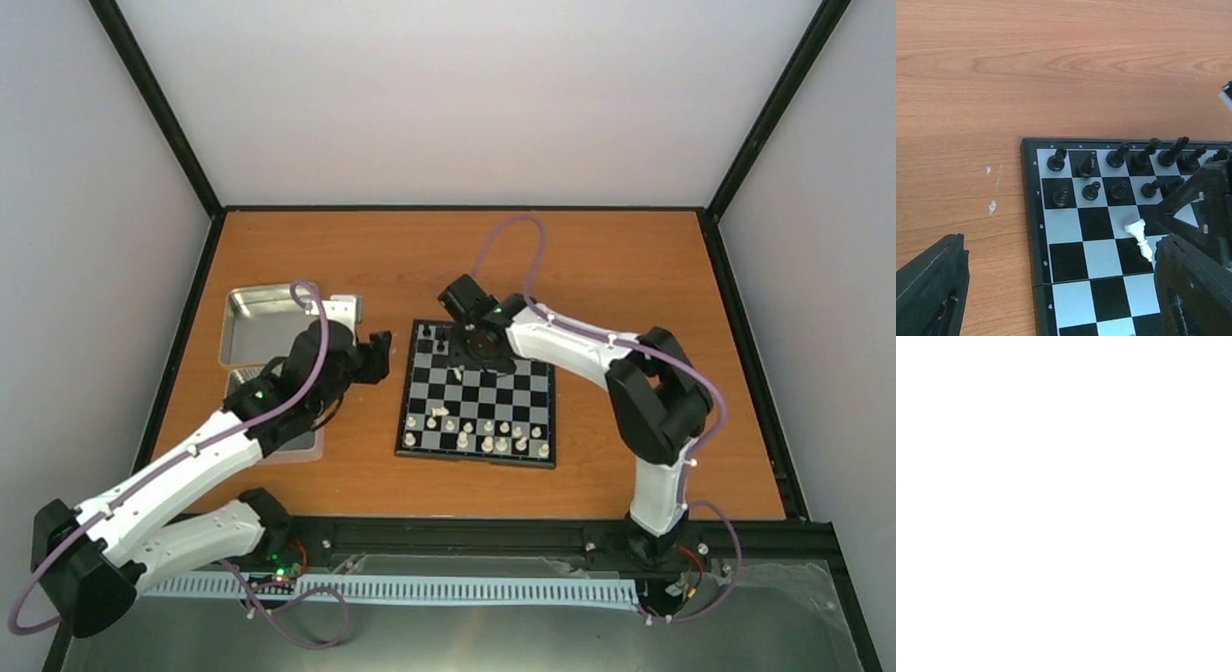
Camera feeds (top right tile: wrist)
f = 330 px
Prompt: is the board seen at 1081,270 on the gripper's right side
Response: Yep

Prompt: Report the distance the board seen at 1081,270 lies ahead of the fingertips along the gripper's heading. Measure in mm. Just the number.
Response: 132

